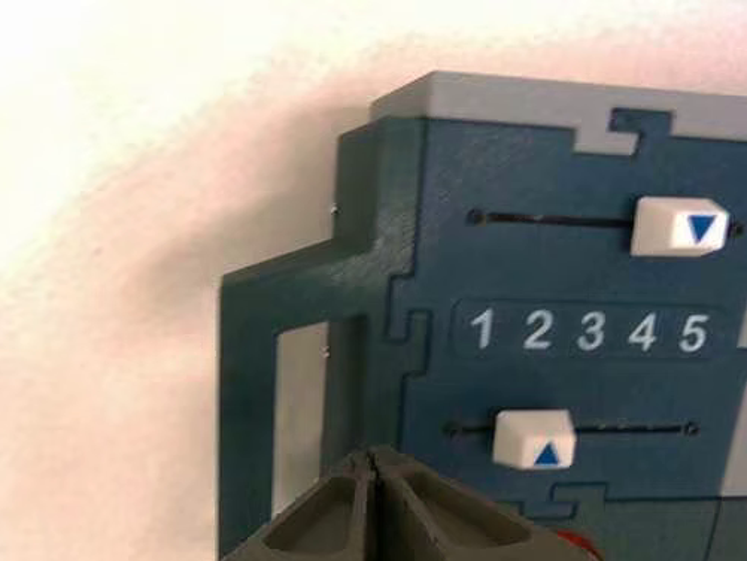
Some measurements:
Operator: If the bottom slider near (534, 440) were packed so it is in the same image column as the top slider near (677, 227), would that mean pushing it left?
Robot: No.
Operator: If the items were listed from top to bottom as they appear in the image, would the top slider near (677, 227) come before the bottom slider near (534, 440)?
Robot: Yes.
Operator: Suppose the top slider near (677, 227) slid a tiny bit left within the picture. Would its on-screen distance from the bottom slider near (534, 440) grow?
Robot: No.
